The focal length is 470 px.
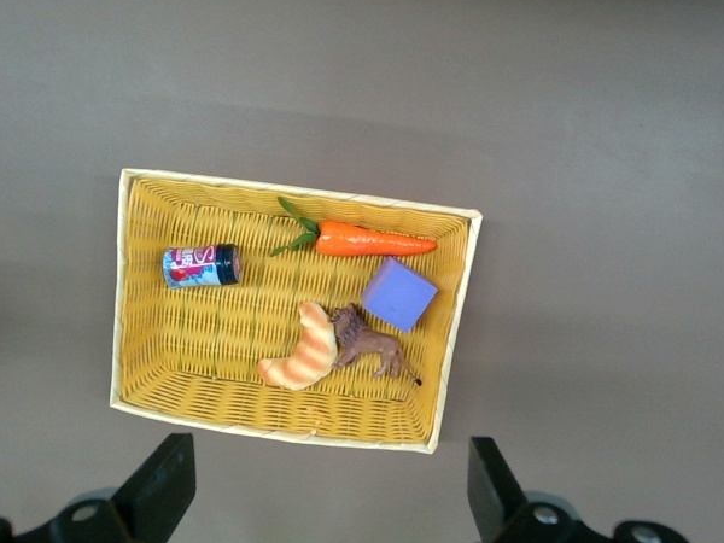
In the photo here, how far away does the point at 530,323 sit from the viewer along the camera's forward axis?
0.594 m

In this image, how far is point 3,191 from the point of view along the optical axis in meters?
0.562

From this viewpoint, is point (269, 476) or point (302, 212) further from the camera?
point (269, 476)

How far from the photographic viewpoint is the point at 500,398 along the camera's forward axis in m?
0.609

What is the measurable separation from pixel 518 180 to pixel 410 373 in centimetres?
27.2

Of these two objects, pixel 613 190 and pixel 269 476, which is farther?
pixel 269 476

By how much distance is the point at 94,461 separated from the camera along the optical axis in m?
0.619

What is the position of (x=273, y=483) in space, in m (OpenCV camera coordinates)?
(-0.120, 0.286, 0.626)

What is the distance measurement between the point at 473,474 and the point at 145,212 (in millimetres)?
492

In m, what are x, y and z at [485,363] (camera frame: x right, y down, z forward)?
(0.160, 0.120, 0.602)

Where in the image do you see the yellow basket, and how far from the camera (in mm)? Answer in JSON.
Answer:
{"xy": [121, 299], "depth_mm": 522}

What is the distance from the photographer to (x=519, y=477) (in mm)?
627

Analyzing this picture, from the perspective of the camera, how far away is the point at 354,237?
21.24 inches

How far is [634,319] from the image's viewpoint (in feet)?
1.949

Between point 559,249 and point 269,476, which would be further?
point 269,476

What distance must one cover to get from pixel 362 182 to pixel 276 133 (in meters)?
0.117

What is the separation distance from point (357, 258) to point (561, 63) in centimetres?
33.3

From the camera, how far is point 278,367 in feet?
1.876
